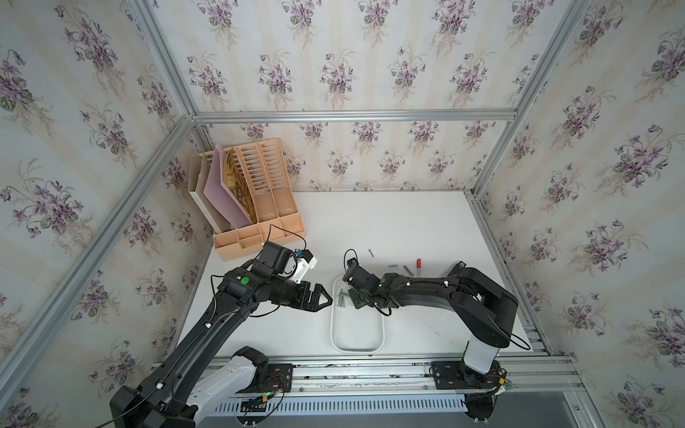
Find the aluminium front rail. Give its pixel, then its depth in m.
(331, 377), 0.763 m
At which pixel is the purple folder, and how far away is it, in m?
(216, 193), 0.857 m
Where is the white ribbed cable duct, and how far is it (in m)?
(385, 404), 0.712 m
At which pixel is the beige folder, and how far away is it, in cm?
(198, 178), 84.4 cm
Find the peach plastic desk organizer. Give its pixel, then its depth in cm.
(264, 166), 109.3 cm
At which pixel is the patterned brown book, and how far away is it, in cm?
(233, 169), 102.4 cm
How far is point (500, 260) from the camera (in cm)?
102.7
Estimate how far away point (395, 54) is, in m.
0.85
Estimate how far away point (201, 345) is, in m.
0.43
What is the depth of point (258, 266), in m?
0.57
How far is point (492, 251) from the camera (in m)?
1.05
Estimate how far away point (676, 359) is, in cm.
55.7
